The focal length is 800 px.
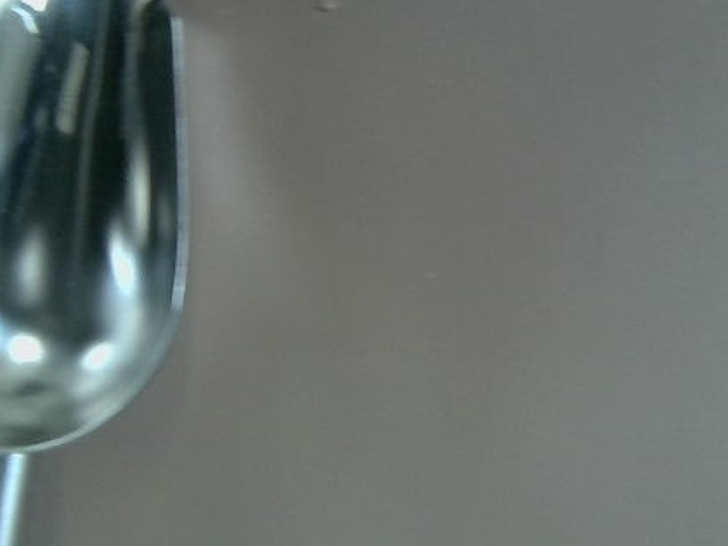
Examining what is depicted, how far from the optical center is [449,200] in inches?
10.26

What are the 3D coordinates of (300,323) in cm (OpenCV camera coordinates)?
(-2.1, 1.7, 27.4)

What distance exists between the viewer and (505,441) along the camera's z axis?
0.269 m

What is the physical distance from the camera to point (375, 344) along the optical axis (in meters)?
0.271

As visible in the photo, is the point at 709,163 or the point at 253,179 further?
the point at 253,179

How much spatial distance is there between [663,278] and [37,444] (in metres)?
0.216

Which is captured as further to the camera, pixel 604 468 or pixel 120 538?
pixel 120 538

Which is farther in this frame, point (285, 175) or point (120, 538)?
point (120, 538)

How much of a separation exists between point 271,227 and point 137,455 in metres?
0.093

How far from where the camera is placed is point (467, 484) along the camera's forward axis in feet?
0.897

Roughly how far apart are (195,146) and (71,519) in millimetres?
139

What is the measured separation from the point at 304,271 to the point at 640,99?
12.3 cm

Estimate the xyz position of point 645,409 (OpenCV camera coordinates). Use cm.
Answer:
(9.3, 4.5, 26.1)

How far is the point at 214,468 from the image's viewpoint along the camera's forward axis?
0.285m

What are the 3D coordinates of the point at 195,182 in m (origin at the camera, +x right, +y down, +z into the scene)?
(-0.056, -0.030, 0.272)

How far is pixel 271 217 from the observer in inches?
10.63

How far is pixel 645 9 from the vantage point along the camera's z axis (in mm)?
244

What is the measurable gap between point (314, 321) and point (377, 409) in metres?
0.037

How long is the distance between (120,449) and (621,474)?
0.564ft

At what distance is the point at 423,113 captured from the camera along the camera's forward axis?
258 millimetres

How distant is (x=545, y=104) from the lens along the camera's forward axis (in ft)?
0.827

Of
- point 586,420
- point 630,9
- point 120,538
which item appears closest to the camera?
point 630,9

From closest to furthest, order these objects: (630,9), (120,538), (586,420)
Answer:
(630,9) → (586,420) → (120,538)
